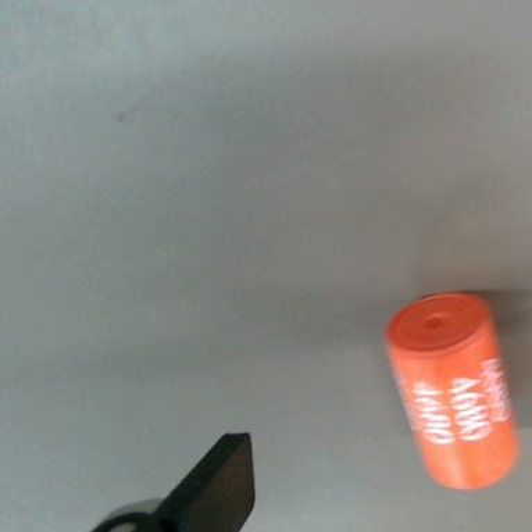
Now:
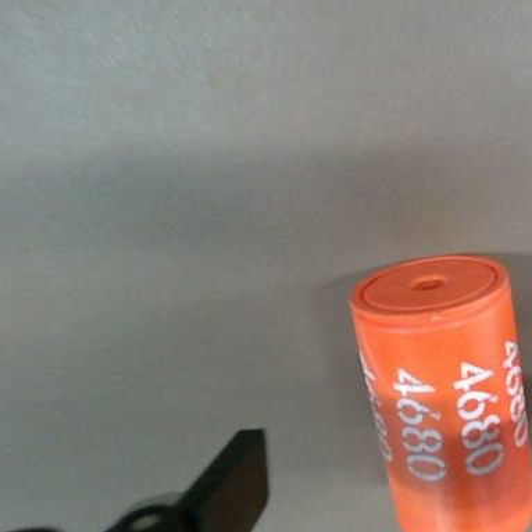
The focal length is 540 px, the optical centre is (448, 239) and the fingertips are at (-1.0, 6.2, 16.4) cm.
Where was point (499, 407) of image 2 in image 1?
[486, 400]
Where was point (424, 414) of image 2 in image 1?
[434, 406]
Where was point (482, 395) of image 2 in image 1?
[473, 394]
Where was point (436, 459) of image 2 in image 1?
[445, 431]
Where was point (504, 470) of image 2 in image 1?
[492, 436]
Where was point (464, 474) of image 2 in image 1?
[464, 439]
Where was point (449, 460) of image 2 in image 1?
[453, 431]
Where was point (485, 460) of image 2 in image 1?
[477, 431]
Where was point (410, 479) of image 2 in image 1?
[428, 442]
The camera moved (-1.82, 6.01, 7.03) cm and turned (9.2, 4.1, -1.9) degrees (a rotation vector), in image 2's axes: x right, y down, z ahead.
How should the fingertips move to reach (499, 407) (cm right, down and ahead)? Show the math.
In image 1: (486, 400)
Lens distortion: small
With the camera's turn undone = (486, 400) rotated by (-9.2, -4.1, 1.9) degrees = (441, 500)
Disparity in y = 500 − 407 = 93 px
Pixels from centre = 500 − 239 = 261 px
Depth = (focal length × move down − pixels from centre × move ahead) / disparity = (540 × 6.01 − 261 × 7.03) / 93 = (3245.4 − 1834.83) / 93 = 1410.57 / 93 = 15.2 cm
Right of the camera = (x − centre x) × depth / focal length = (499 − 448) × 15.2 / 540 = 1.4 cm
Down from the camera = (y − centre y) × depth / focal length = (407 − 239) × 15.2 / 540 = 4.7 cm
From the fingertips = (right, down, depth) − fingertips = (1.4, 4.7, 15.2) − (-1.0, 6.2, 16.4) = (2.4, -1.5, -1.2) cm
Between the fingers? maybe
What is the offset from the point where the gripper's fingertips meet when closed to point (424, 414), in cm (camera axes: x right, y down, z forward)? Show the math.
In image 1: (434, 406)
Lens distortion: small
With the camera's turn undone = (434, 406) rotated by (-9.2, -4.1, 1.9) degrees = (385, 507)
Disparity in y = 507 − 414 = 93 px
Pixels from centre = 507 − 239 = 268 px
Depth = (focal length × move down − pixels from centre × move ahead) / disparity = (540 × 6.01 − 268 × 7.03) / 93 = (3245.4 − 1884.04) / 93 = 1361.36 / 93 = 14.6 cm
Right of the camera = (x − centre x) × depth / focal length = (424 − 448) × 14.6 / 540 = -0.6 cm
Down from the camera = (y − centre y) × depth / focal length = (414 − 239) × 14.6 / 540 = 4.7 cm
From the fingertips = (right, down, depth) − fingertips = (-0.6, 4.7, 14.6) − (-1.0, 6.2, 16.4) = (0.4, -1.5, -1.8) cm
Between the fingers? maybe
